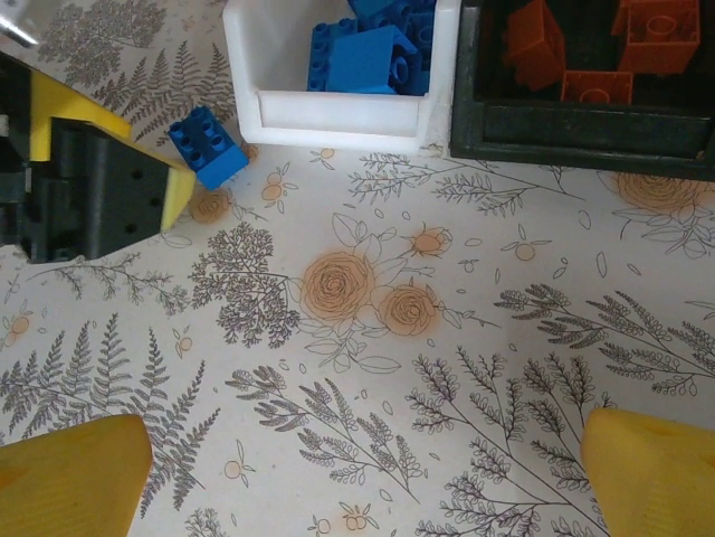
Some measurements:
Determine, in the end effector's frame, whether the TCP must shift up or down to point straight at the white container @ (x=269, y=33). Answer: Up.
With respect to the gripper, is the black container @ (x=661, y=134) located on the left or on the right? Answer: Right.
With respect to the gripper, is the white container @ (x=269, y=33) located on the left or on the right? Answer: Left.
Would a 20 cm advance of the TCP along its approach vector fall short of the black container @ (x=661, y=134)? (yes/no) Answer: No.
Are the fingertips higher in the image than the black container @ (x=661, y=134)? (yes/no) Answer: No.
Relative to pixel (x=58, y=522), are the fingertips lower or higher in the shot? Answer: Higher.
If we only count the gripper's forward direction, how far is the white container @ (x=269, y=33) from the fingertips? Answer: About 8.3 in.
